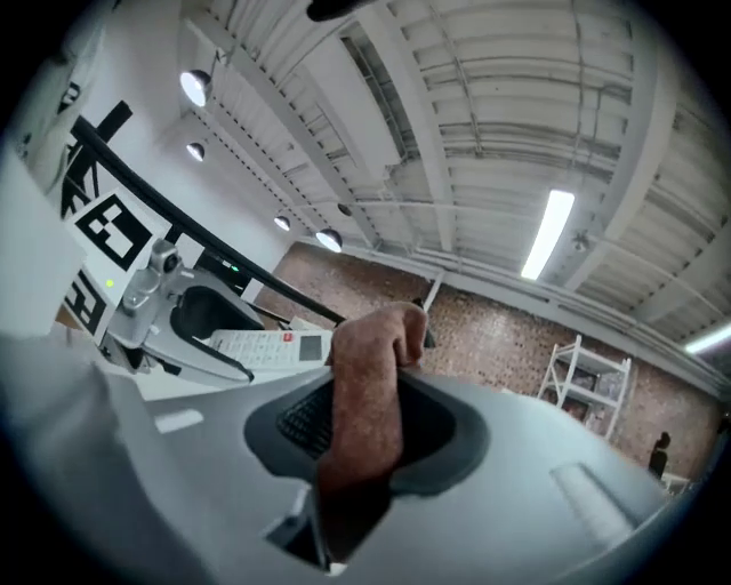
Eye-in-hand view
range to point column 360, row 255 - 4.40 metres
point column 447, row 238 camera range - 2.41 metres
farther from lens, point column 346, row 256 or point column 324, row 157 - point column 346, row 256
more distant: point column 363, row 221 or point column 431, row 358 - point column 363, row 221
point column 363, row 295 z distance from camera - 3.75 metres
